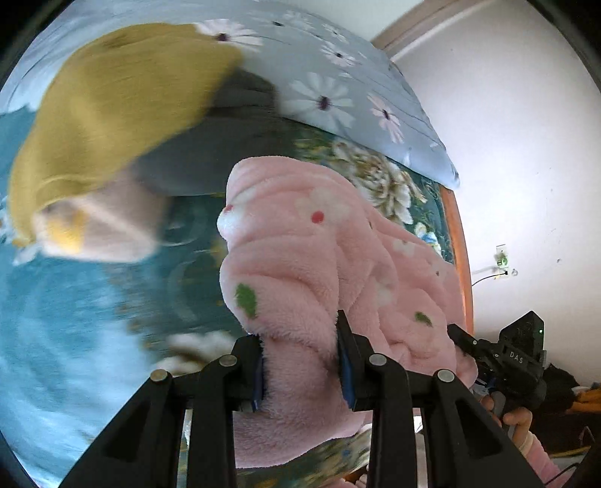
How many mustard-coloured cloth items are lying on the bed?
Just one
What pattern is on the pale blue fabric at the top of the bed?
White daisy-like flowers
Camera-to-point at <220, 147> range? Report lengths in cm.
26.8 cm
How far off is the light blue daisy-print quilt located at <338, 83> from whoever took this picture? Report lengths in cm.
43.3 cm
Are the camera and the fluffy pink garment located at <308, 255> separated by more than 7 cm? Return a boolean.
True
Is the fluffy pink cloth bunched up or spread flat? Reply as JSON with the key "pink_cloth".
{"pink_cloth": "bunched up"}
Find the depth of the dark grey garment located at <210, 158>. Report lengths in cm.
26.0 cm
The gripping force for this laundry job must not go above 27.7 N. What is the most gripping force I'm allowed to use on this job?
The gripping force may go up to 27.7 N.
